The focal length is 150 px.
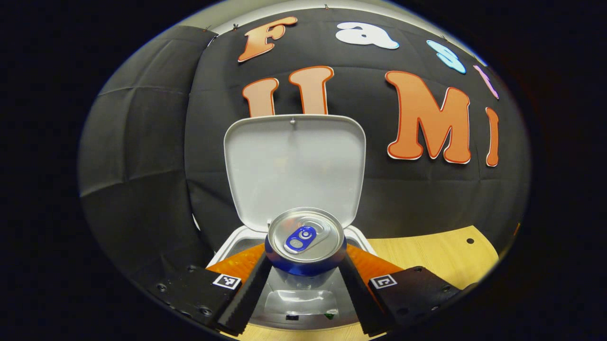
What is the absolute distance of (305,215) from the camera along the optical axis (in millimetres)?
113

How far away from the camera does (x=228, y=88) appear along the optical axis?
0.493m

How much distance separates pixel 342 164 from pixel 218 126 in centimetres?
53.3

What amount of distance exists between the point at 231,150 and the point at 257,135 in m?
0.050

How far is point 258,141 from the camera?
0.215 metres

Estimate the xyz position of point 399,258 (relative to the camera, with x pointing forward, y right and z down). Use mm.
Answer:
(444, 402, 406)

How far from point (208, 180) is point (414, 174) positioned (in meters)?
0.801

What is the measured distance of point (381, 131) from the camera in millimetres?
406

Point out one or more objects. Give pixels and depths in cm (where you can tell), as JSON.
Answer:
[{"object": "white bin", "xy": [226, 250], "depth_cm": 20.4}, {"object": "table", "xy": [441, 258]}, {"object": "blue pop can", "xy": [306, 237], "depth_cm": 9.9}]

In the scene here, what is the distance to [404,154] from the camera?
401 millimetres

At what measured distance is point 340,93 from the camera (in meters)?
0.400

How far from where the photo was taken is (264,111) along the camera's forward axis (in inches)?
19.29

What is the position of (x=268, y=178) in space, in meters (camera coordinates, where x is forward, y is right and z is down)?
(0.239, -0.056, 0.010)

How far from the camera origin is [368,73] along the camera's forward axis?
34.6cm

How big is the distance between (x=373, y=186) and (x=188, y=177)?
772mm

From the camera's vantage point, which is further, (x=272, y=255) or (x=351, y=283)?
(x=272, y=255)

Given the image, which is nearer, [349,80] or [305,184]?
[305,184]

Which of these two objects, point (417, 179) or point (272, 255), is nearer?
point (272, 255)
